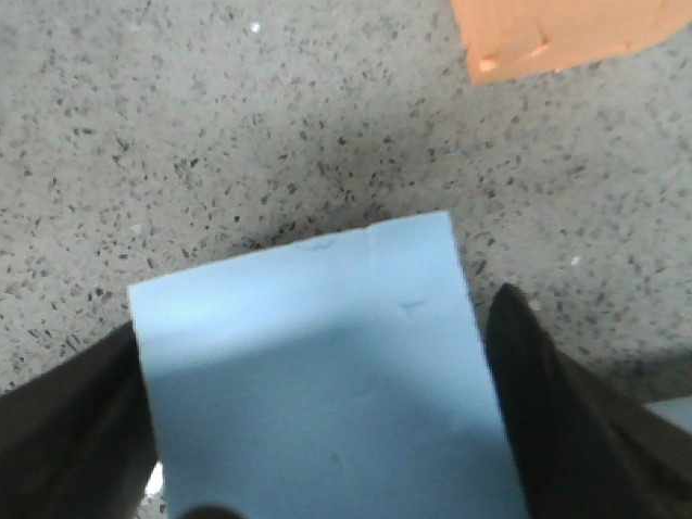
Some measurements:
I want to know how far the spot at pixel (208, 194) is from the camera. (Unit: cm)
Maybe 15.8 centimetres.

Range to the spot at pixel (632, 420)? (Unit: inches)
About 3.0 inches from the camera.

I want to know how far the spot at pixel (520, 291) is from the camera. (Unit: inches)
Roughly 6.2 inches from the viewpoint.

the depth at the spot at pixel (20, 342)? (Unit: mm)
Roughly 153 millimetres from the viewpoint.

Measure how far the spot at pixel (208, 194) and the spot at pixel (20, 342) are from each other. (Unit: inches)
About 2.6 inches apart.

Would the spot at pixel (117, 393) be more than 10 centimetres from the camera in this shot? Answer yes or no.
no

